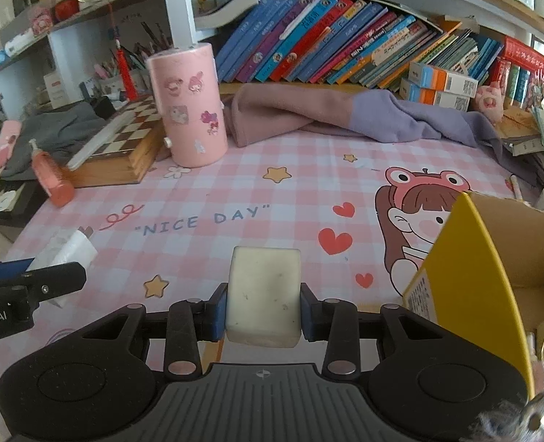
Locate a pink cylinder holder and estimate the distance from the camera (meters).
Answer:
(189, 105), 0.293 meters

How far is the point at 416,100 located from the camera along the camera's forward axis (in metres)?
0.414

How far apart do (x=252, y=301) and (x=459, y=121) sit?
0.491m

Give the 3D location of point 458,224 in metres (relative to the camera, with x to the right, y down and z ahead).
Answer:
(0.108, 0.002, 0.131)

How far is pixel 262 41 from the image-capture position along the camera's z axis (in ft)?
1.435

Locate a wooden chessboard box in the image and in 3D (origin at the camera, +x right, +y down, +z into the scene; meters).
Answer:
(121, 142), at (-0.216, -0.115, 0.339)

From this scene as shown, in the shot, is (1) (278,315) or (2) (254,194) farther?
(2) (254,194)

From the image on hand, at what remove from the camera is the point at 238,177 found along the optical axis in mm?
333

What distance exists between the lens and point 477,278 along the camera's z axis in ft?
0.352

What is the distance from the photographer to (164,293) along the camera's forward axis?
0.221 m

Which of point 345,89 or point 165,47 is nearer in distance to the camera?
point 345,89

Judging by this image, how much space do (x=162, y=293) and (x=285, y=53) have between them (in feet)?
1.510

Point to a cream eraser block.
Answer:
(263, 295)

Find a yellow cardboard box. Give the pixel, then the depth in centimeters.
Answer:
(477, 269), 10.8 centimeters

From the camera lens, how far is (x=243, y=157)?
365mm

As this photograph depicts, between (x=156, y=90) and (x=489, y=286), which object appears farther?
(x=156, y=90)

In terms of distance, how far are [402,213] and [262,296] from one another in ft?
0.734

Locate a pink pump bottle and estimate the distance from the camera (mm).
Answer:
(50, 176), 296 mm

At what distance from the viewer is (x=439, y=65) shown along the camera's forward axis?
0.400 metres

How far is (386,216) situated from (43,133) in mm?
581

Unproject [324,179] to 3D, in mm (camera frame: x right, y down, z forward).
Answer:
(64, -51, 325)

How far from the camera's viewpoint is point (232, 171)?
0.344 meters
